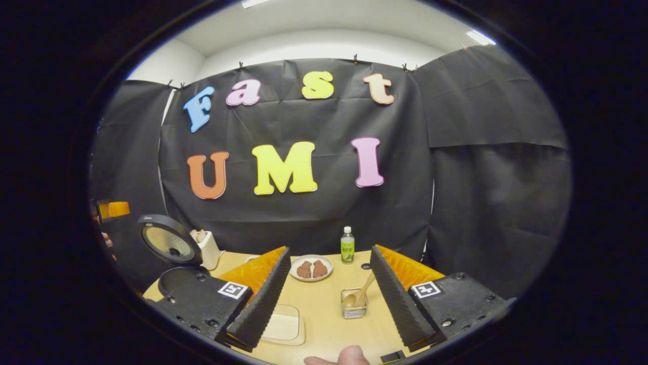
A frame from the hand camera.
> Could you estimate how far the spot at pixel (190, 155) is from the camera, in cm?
About 71.5 centimetres.
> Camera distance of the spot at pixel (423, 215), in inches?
Looks like 35.8 inches.
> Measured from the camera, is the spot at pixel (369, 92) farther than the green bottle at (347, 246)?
Yes.
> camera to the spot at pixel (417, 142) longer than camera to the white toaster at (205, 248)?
Yes.
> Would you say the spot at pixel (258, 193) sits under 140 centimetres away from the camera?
Yes.
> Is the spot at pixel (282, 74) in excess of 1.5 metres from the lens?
No.
